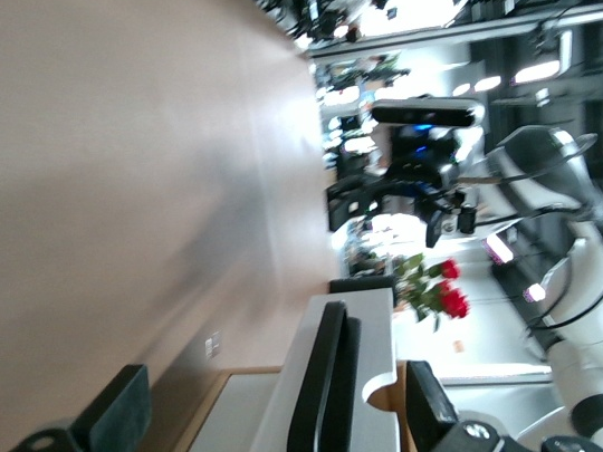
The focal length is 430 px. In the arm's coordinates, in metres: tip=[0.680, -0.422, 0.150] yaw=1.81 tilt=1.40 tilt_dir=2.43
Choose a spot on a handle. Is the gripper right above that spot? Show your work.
Handle: pixel (321, 404)
Going straight down, the gripper lands: left of the picture
Gap right in the picture ≈ 0.088 m
Gap up in the picture ≈ -0.004 m
Picture right, in the arm's axes = (cos(yaw), sin(yaw)) = (cos(1.81), sin(1.81)) = (-0.237, 0.972)
Picture up, in the arm's axes = (-sin(yaw), cos(yaw)) = (-0.972, -0.237)
Move = gap right × picture right + gap up × picture up = 0.088 × (-0.237, 0.972) + (-0.004) × (-0.972, -0.237) = (-0.017, 0.086) m
New position = tip + move = (0.680, -0.422) + (-0.017, 0.086) = (0.663, -0.336) m
Length of the move = √((-0.017)² + 0.086²) = 0.088 m
Lined up (within 0.02 m)? 0.088 ≥ 0.02, so no
